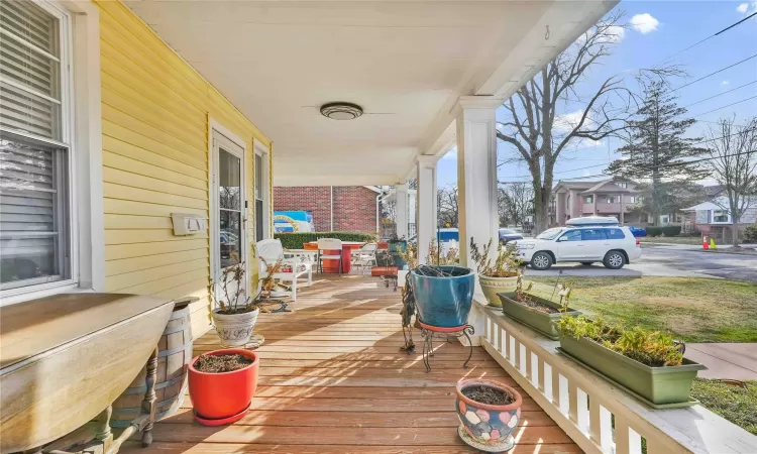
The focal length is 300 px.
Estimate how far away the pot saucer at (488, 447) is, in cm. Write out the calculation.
Edge pixels: (457, 433), (514, 445)
True size ≈ 27.7 cm
Size in pixels = sqrt((514 - 457)^2 + (445 - 433)^2) = 58 px
Distance from the camera = focal length * true size / size in pixels = 300 * 27.7 / 58 = 143.3 cm
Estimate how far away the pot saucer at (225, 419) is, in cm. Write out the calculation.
Edge pixels: (193, 417), (250, 409)
True size ≈ 30.6 cm
Size in pixels = sqrt((250 - 193)^2 + (417 - 409)^2) = 58 px
Distance from the camera = focal length * true size / size in pixels = 300 * 30.6 / 58 = 158.3 cm
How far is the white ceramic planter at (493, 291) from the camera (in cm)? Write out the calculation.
Edge pixels: (479, 283), (517, 283)
True size ≈ 31.4 cm
Size in pixels = 517 - 479 = 38 px
Distance from the camera = focal length * true size / size in pixels = 300 * 31.4 / 38 = 247.9 cm
